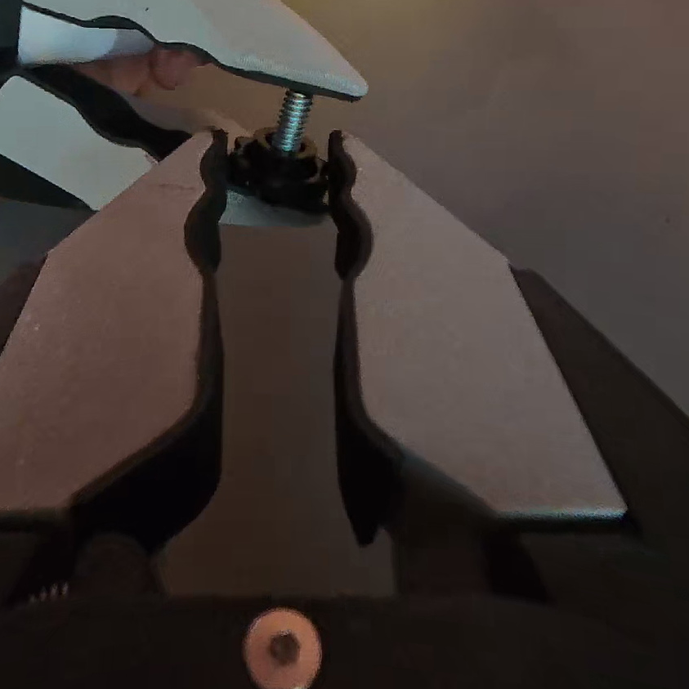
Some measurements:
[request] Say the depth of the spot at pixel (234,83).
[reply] It's about 30.1 cm away.
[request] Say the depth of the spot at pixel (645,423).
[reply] It's about 8.0 cm away.
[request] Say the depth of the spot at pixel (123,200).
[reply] It's about 10.3 cm away.
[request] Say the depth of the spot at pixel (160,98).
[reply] It's about 31.5 cm away.
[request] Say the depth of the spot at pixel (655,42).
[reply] It's about 22.9 cm away.
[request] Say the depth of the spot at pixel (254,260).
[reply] It's about 24.3 cm away.
